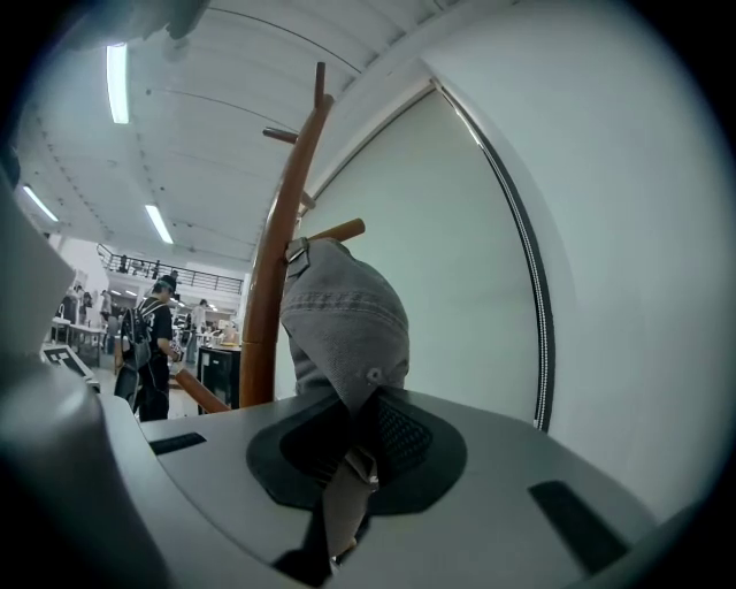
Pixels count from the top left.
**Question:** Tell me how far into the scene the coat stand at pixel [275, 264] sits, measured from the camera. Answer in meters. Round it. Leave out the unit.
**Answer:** 0.15

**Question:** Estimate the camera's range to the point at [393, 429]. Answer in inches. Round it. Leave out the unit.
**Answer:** 3

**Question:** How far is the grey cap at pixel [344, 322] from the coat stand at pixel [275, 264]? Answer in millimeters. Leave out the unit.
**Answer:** 103

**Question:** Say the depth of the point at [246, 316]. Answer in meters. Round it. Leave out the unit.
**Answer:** 0.14

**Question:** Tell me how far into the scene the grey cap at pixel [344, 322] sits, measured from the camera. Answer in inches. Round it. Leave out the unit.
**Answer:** 4

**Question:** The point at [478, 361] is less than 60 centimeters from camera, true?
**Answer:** yes

